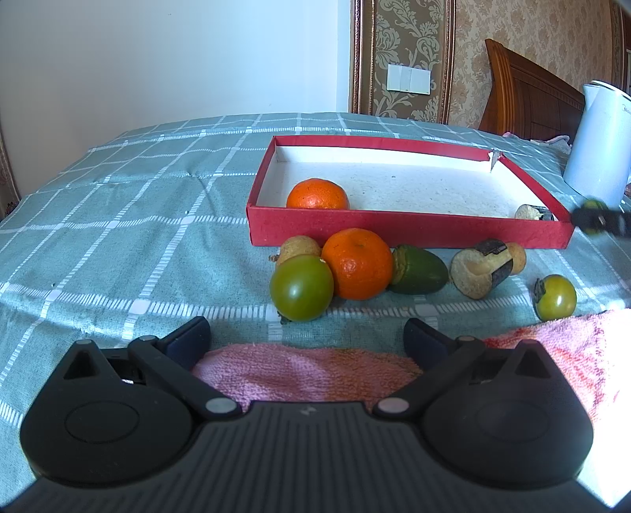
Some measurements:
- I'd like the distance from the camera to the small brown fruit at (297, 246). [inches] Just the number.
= 6.9
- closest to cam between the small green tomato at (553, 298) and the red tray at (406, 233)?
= small green tomato
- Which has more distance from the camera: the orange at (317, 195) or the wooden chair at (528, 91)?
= wooden chair
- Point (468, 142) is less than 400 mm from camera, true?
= Nope
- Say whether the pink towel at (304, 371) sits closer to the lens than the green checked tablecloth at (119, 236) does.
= Yep
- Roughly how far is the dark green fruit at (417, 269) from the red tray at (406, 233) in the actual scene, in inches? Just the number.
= 1.8
